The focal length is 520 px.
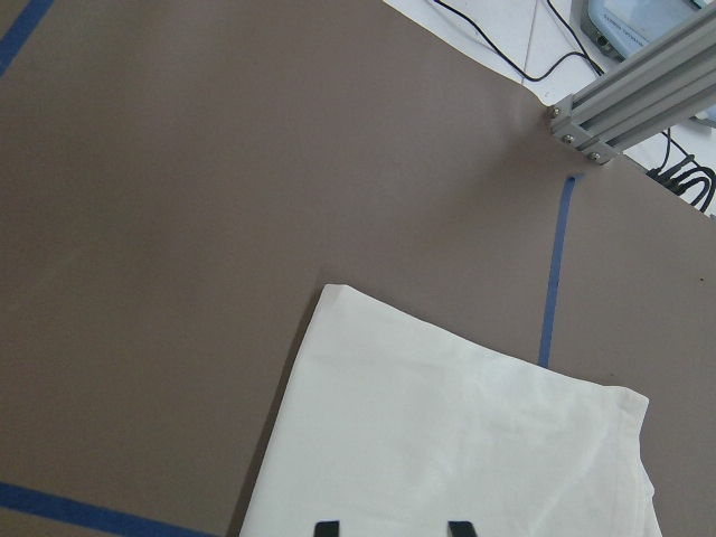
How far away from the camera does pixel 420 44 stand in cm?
42.5

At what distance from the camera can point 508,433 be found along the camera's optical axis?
365 millimetres

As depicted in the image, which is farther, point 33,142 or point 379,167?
point 379,167

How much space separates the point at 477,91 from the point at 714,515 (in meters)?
0.413

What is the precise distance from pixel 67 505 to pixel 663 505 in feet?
1.397

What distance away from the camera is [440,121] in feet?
1.356

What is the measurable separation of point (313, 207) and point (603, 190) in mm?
294

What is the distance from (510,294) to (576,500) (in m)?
0.156

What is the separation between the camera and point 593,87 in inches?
16.78

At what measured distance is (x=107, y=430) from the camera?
25.8cm

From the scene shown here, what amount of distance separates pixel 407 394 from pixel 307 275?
10.1 centimetres

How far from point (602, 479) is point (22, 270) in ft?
1.340

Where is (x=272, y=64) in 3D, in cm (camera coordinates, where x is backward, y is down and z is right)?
(-35.7, -14.2, -5.9)

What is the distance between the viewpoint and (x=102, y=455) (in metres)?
0.254

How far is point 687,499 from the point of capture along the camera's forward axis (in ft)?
1.408

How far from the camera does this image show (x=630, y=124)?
43.0cm

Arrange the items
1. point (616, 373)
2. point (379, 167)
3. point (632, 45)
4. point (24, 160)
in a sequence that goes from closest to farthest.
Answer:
1. point (24, 160)
2. point (379, 167)
3. point (616, 373)
4. point (632, 45)

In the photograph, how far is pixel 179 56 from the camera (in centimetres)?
32.8

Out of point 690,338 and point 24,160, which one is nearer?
point 24,160

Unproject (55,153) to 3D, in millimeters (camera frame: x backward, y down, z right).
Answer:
(-282, -64, -164)

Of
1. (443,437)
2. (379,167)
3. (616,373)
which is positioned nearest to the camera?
(443,437)

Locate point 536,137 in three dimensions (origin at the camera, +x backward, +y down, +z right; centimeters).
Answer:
(-45.9, -11.9, 15.7)

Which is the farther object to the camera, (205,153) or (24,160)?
(205,153)
